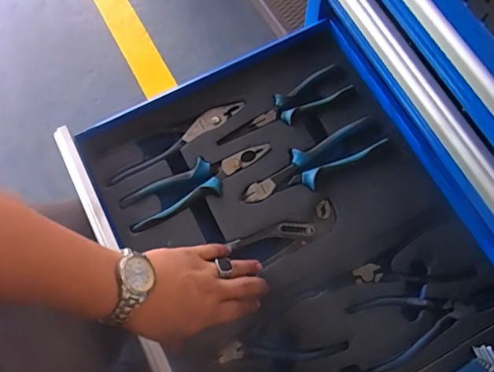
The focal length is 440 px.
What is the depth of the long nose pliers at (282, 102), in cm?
59.0
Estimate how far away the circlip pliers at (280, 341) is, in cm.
50.6
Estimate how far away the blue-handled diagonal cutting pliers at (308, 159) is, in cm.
56.4
